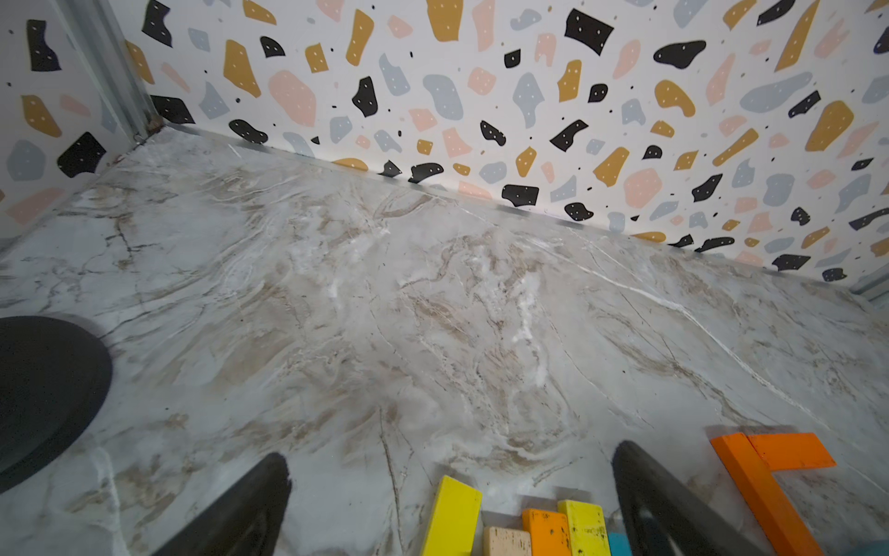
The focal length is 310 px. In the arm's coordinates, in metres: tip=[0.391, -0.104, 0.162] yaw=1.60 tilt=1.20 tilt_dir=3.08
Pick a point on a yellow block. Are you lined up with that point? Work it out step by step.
Yellow block: at (449, 533)
Where the gripper would land if lowered straight down: (387, 528)
Error right in the picture ≈ 0.039 m
Error up in the picture ≈ -0.003 m
Picture right, in the arm's axes = (cos(yaw), sin(yaw)) = (cos(1.60), sin(1.60)) = (-0.029, 1.000)
Picture up, in the arm's axes = (-sin(yaw), cos(yaw)) = (-1.000, -0.029)
Move = error right * picture right + error up * picture up = 0.039 * (-0.029, 1.000) + (-0.003) * (-1.000, -0.029) = (0.002, 0.039) m
Goal = tip + move = (0.391, -0.104) + (0.002, 0.039) = (0.393, -0.065) m
Distance to move = sqrt(0.002^2 + 0.039^2) = 0.039 m
Lined up (within 0.02 m)? 0.039 >= 0.02, so no
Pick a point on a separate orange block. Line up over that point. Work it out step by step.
Separate orange block: at (785, 452)
Where the gripper would land if lowered straight down: (387, 528)
Error right in the picture ≈ 0.374 m
Error up in the picture ≈ 0.060 m
Picture right, in the arm's axes = (cos(yaw), sin(yaw)) = (cos(1.60), sin(1.60)) = (-0.029, 1.000)
Picture up, in the arm's axes = (-sin(yaw), cos(yaw)) = (-1.000, -0.029)
Move = error right * picture right + error up * picture up = 0.374 * (-0.029, 1.000) + 0.060 * (-1.000, -0.029) = (-0.071, 0.372) m
Goal = tip + move = (0.391, -0.104) + (-0.071, 0.372) = (0.320, 0.268) m
Distance to move = sqrt((-0.071)^2 + 0.372^2) = 0.379 m
Lined up already (within 0.02 m)? 0.379 >= 0.02, so no
